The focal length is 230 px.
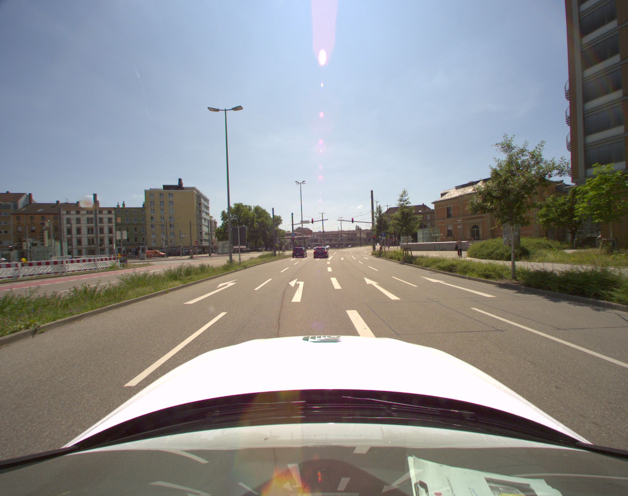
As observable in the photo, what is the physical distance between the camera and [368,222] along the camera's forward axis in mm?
40428

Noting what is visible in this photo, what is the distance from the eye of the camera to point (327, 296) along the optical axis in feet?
24.2

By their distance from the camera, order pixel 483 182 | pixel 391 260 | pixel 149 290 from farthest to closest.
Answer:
1. pixel 391 260
2. pixel 483 182
3. pixel 149 290

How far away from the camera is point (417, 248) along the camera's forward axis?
40570mm

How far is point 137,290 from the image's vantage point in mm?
7810

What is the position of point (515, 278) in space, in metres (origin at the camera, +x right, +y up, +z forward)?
(7.51, -1.22, 8.96)

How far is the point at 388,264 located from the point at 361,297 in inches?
485

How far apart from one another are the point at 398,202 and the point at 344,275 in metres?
12.0

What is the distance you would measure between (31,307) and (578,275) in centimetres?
1449

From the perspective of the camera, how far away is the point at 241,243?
2029 centimetres

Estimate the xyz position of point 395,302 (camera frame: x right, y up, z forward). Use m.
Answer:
(2.08, -1.49, 6.34)

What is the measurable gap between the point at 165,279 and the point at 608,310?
14.8 m

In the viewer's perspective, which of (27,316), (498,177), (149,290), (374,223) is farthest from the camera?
(374,223)

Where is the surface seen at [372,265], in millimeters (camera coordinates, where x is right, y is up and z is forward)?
(4179, -1463, 18127)

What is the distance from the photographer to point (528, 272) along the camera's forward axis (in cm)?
812

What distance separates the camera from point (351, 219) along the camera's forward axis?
3997cm

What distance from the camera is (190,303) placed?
21.8ft

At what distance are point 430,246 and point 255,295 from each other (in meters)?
36.2

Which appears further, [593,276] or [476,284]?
[476,284]

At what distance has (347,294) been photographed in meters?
7.46

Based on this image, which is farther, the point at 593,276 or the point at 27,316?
the point at 593,276

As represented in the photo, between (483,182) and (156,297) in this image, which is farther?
(483,182)

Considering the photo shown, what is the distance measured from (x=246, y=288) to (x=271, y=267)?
9.33 meters
